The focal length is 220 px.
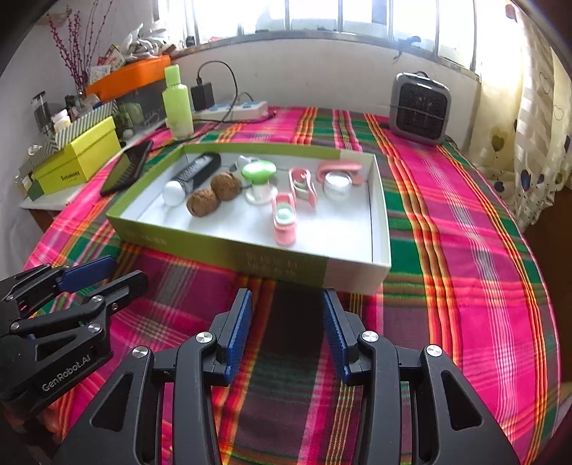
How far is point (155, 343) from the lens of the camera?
120mm

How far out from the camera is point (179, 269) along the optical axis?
0.16 m

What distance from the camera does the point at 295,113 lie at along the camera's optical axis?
43.3cm

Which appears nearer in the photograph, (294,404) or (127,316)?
(294,404)

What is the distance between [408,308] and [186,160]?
0.30 metres

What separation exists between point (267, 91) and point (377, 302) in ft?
2.03

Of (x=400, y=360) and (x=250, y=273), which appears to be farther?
(x=250, y=273)

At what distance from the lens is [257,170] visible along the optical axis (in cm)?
19.3

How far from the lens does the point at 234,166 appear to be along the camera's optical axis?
0.741ft

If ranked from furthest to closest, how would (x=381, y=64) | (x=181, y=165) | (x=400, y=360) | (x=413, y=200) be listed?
(x=381, y=64), (x=181, y=165), (x=413, y=200), (x=400, y=360)

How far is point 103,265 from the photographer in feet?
0.44

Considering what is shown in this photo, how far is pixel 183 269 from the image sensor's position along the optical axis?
0.529 feet

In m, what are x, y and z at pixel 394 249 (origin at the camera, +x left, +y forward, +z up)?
(-0.091, 0.167, -0.007)

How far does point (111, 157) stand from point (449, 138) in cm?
81.3

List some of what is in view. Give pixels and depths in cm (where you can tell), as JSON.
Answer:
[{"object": "white knob", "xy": [174, 194], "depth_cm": 19.9}, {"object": "small clear jar", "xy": [336, 182]}, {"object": "shallow green box", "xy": [250, 256], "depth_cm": 13.7}]

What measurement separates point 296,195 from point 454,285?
16.6 cm

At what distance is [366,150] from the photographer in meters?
0.29

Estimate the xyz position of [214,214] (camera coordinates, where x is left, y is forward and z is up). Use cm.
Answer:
(6.6, 20.1, 2.4)
